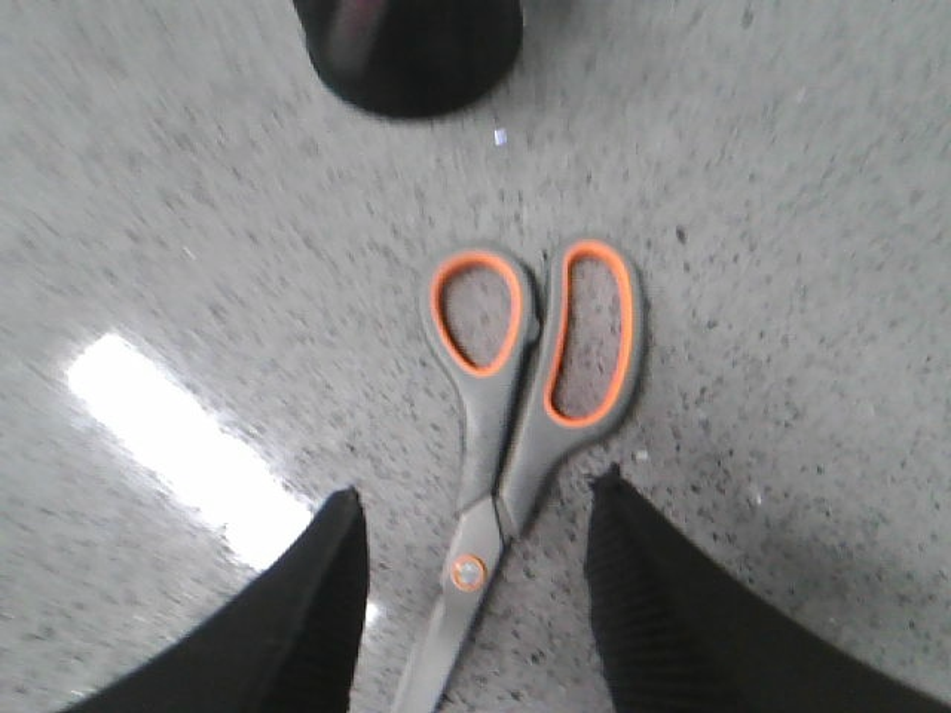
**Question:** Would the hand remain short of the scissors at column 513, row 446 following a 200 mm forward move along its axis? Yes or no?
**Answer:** no

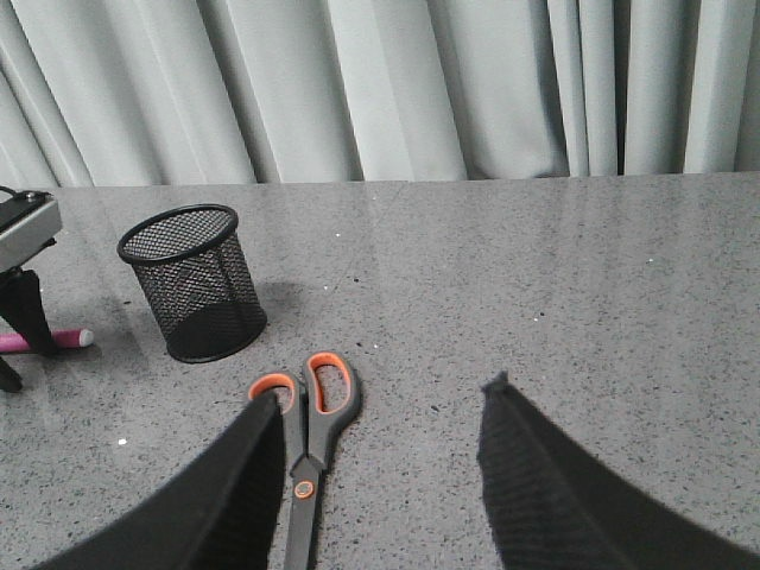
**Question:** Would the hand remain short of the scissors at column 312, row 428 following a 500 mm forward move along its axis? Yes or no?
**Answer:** no

